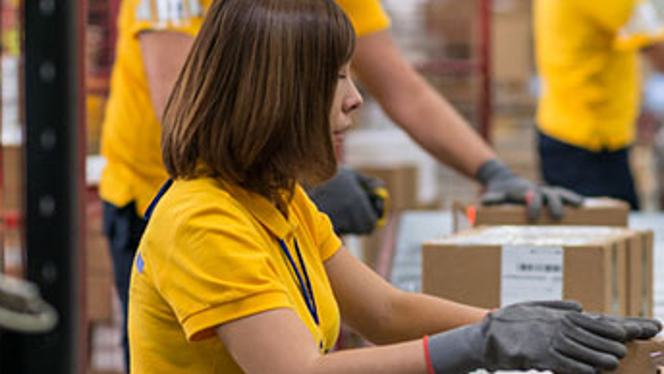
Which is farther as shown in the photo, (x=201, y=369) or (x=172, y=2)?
(x=172, y=2)

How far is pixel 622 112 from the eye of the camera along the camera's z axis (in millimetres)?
5989

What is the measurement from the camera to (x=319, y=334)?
8.17 feet

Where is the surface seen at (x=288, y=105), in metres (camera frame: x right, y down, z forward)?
(-0.06, -0.12, 2.40)

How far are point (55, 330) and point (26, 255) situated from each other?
0.30 ft

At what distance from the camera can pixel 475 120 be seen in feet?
27.4

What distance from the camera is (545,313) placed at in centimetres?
231

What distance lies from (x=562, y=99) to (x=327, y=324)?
3.53m

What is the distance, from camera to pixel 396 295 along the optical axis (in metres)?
2.79

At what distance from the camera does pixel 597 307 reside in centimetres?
318

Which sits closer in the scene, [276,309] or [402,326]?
[276,309]

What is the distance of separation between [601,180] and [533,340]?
3.85 metres

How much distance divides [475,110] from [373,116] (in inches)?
24.7

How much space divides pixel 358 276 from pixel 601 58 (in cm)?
330

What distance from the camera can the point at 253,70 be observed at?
239cm

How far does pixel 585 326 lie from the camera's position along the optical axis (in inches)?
91.1

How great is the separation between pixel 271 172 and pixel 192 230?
0.69 ft

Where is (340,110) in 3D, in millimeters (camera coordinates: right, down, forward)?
(13, -118, 2570)

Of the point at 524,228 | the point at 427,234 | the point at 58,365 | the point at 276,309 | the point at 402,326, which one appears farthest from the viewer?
the point at 427,234

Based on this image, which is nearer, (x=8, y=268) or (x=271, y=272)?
(x=271, y=272)

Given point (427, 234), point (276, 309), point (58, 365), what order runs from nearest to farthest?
point (58, 365) < point (276, 309) < point (427, 234)

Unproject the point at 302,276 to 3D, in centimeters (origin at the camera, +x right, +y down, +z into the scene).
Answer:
(-5, 14, 253)

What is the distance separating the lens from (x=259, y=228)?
2.43 meters
